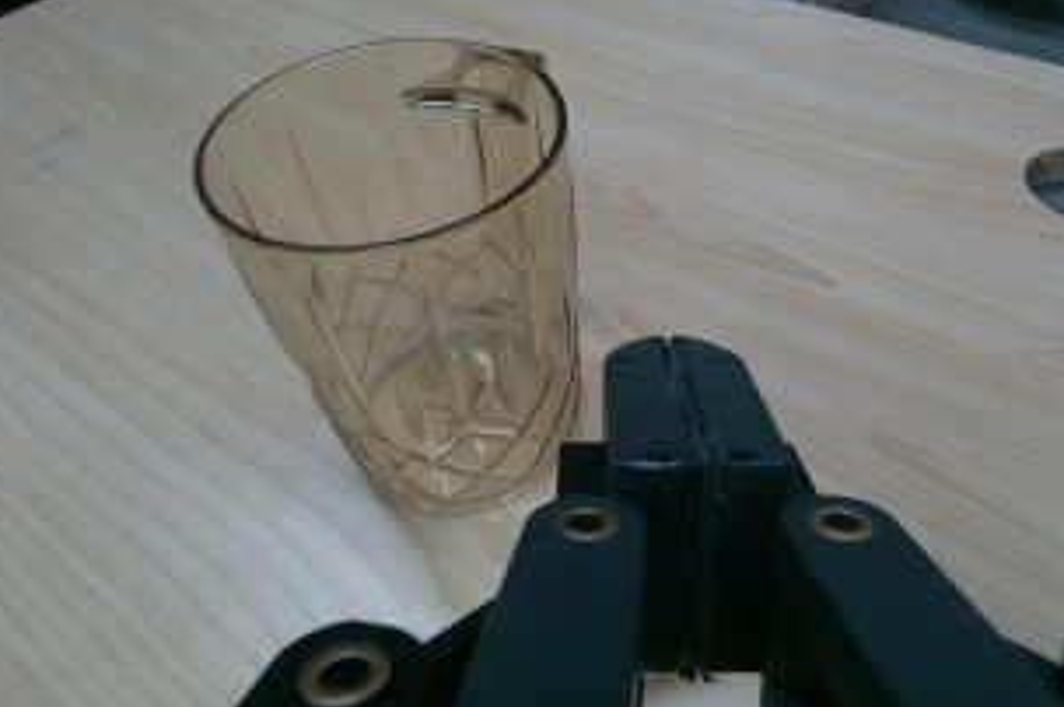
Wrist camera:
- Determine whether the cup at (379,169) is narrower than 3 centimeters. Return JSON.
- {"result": false}
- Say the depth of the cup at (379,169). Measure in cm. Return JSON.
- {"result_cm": 20.4}
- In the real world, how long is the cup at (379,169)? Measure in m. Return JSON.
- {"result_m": 0.120}
